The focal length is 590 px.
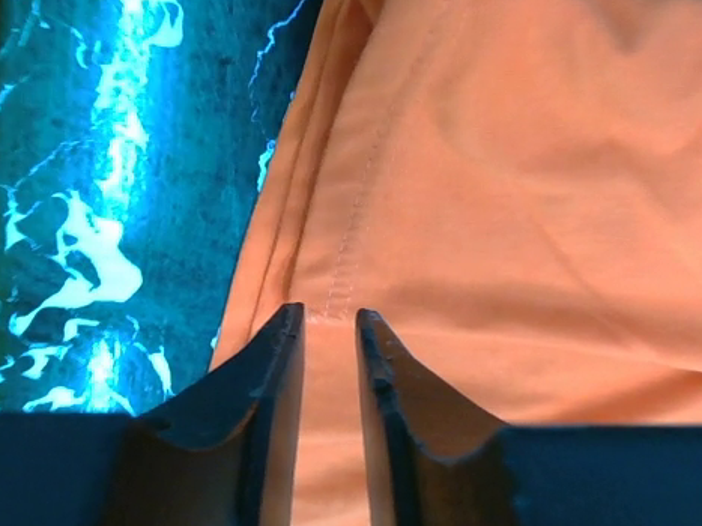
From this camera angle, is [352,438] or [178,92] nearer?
[178,92]

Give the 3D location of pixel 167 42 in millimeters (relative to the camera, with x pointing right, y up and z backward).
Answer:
(-46, 55, -142)

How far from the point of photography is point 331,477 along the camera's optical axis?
0.767ft

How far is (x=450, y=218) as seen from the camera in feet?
0.576

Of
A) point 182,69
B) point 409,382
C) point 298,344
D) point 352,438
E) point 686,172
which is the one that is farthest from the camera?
point 352,438

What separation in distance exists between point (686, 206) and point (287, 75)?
127 mm

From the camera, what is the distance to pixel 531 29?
0.479 ft

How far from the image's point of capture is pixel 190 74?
0.147m

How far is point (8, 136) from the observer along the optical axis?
0.497 feet

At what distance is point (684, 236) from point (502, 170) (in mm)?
67

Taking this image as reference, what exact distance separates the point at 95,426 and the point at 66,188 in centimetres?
14.6

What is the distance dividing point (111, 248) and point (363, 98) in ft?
0.285

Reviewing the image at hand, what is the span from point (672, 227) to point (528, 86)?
70mm

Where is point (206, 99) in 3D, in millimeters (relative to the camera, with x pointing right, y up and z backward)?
(-38, 43, -151)

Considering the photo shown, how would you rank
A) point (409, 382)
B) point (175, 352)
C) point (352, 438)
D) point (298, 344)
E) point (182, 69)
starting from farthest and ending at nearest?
point (352, 438) → point (175, 352) → point (182, 69) → point (298, 344) → point (409, 382)

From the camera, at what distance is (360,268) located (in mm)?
182

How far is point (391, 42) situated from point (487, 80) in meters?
0.028

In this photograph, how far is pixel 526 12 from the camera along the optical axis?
143 mm

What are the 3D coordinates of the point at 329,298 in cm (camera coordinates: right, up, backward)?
(-0.7, -1.1, -18.6)

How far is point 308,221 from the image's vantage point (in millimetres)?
172

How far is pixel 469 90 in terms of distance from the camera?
154 mm

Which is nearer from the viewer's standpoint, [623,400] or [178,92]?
[178,92]

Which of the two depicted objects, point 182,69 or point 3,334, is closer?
point 182,69
